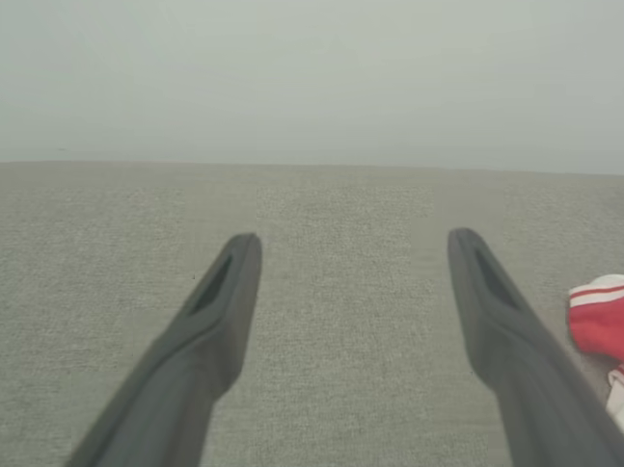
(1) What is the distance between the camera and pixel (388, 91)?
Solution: 22.9 inches
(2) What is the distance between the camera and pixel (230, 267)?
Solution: 3.8 inches
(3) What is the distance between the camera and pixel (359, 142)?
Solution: 24.3 inches
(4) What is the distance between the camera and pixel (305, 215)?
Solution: 14.7 inches
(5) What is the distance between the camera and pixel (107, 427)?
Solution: 2.7 inches
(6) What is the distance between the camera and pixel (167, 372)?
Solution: 2.9 inches
